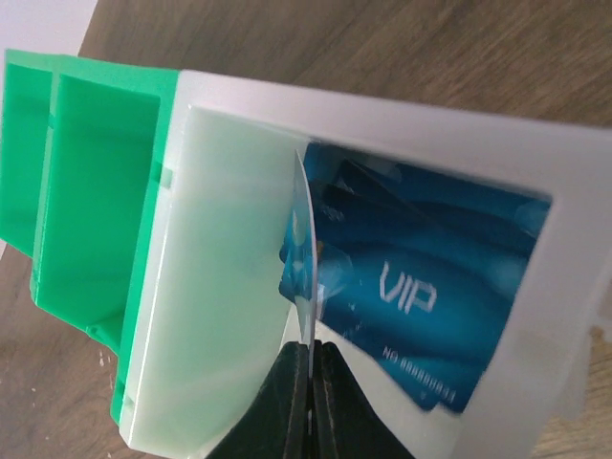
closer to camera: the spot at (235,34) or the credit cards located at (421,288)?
the credit cards located at (421,288)
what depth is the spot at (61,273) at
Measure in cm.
22.1 cm
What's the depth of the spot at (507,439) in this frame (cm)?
6.1 cm
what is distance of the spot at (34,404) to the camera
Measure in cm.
48.8 cm
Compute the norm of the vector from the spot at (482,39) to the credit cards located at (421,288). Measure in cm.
9.5 cm
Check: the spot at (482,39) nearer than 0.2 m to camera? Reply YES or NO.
YES
